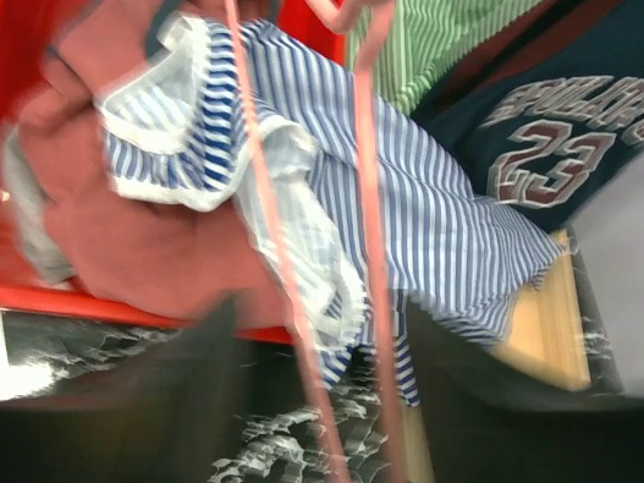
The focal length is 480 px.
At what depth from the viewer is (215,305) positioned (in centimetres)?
12.7

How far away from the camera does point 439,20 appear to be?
0.59 metres

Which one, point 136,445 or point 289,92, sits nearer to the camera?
point 136,445

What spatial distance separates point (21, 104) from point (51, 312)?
16.4 cm

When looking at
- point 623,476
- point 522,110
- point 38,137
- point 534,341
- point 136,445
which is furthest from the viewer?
point 534,341

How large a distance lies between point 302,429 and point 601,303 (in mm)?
482

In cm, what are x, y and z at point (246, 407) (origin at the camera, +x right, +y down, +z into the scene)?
(-6.8, 14.9, 43.1)

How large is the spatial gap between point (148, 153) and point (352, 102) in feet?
0.56

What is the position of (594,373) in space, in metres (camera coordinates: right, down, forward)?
(0.372, 0.180, 0.647)

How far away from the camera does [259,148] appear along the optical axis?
0.950 feet

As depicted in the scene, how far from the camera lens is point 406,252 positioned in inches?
16.64

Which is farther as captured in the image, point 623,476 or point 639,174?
point 639,174

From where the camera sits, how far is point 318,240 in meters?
0.36

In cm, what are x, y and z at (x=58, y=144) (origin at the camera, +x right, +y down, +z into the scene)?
(-20.4, -7.5, 36.8)

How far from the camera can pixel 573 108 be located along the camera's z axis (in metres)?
0.44

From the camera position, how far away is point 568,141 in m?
0.50

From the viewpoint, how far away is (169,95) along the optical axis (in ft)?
1.03

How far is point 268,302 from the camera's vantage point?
33.7 centimetres

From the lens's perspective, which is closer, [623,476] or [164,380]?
[623,476]

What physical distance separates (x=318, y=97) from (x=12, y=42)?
0.24 m

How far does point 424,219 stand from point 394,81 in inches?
8.15

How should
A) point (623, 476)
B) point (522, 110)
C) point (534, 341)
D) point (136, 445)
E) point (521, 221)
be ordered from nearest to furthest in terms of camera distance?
point (623, 476) → point (136, 445) → point (522, 110) → point (521, 221) → point (534, 341)

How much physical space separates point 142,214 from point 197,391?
0.27m
